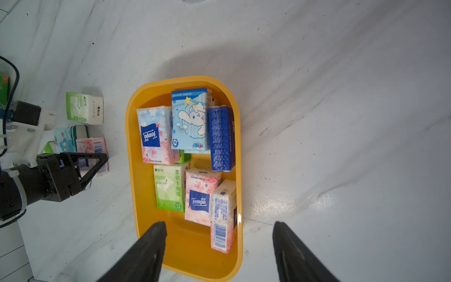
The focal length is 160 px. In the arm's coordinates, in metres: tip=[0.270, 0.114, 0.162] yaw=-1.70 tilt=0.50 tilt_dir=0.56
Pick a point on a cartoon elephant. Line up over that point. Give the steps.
Cartoon elephant: pixel (196, 118)
Going straight down, the gripper lands at: (254, 169)
Gap right in the picture ≈ -0.062 m
Gap up in the picture ≈ 0.068 m
Picture right, in the arm's axes = (cos(yaw), sin(yaw)) = (cos(-1.70), sin(-1.70)) = (-0.129, -0.992)
Picture up, in the arm's axes = (-sin(yaw), cos(yaw)) = (0.992, -0.129)
Move = gap right × picture right + gap up × picture up = -0.062 × (-0.129, -0.992) + 0.068 × (0.992, -0.129) = (0.075, 0.053) m
New position = tip + move = (0.270, 0.114) + (0.075, 0.053) = (0.345, 0.167) m
Distance to move = √(0.075² + 0.053²) = 0.092 m
Lined up before the move (within 0.02 m)? 0.092 ≥ 0.02, so no
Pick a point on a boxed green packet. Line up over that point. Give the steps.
Boxed green packet: pixel (168, 174)
Going straight down, the gripper lands at: (254, 169)
Gap right in the picture ≈ -0.128 m
Gap up in the picture ≈ -0.012 m
Picture right, in the arm's axes = (cos(yaw), sin(yaw)) = (cos(-1.70), sin(-1.70)) = (-0.129, -0.992)
Picture up, in the arm's axes = (-sin(yaw), cos(yaw)) = (0.992, -0.129)
Move = gap right × picture right + gap up × picture up = -0.128 × (-0.129, -0.992) + (-0.012) × (0.992, -0.129) = (0.005, 0.129) m
New position = tip + move = (0.270, 0.114) + (0.005, 0.129) = (0.275, 0.243) m
Distance to move = √(0.005² + 0.129²) = 0.129 m
Lined up before the move (within 0.02 m)? 0.129 ≥ 0.02, so no
